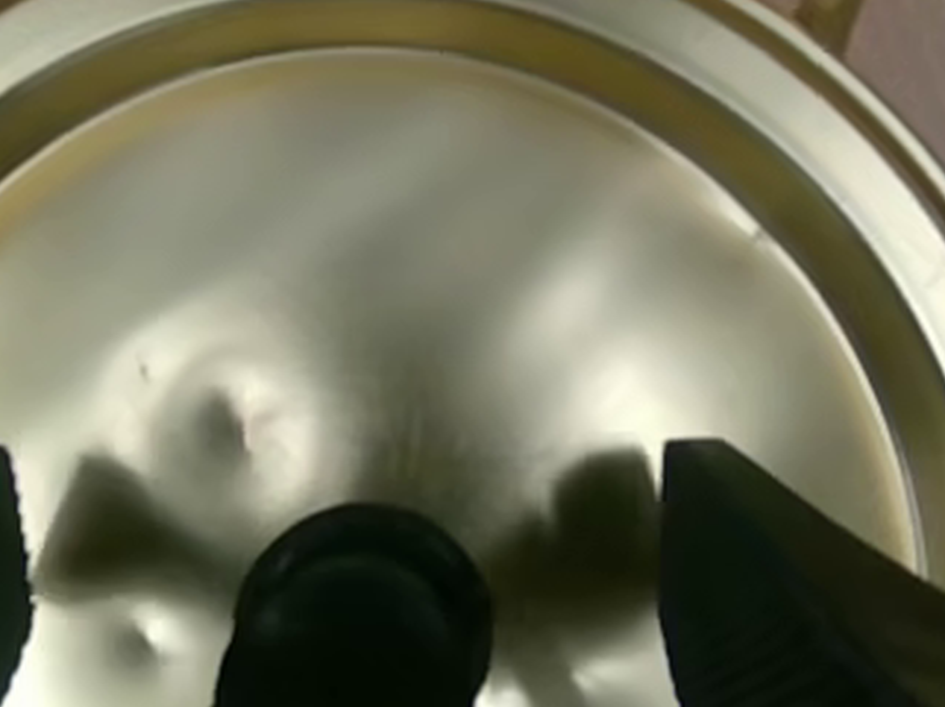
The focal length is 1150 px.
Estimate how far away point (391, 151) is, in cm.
14.5
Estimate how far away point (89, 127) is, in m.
0.144
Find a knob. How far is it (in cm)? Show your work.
Location: (356, 658)
Opposite edges: (231, 636), (475, 700)
Apparent size = sqrt((475 - 231)^2 + (700 - 636)^2) = 252 px
Real size: about 2.4 cm
Depth = focal length * real size / apparent size = 1150 * 2.4 / 252 = 11.0 cm
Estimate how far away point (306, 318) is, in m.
0.139
